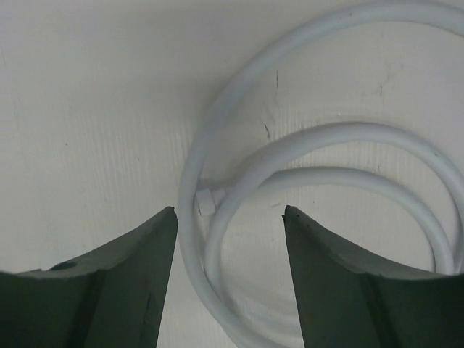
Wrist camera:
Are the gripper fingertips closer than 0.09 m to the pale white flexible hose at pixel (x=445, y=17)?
No.
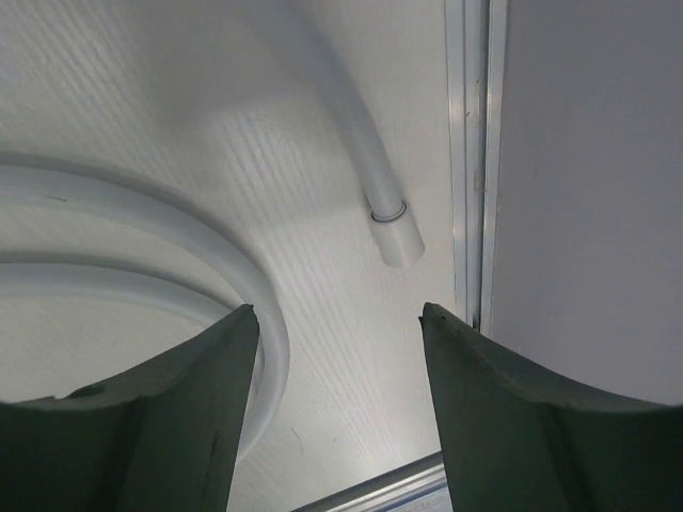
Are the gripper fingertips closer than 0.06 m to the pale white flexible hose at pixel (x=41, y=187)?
No.
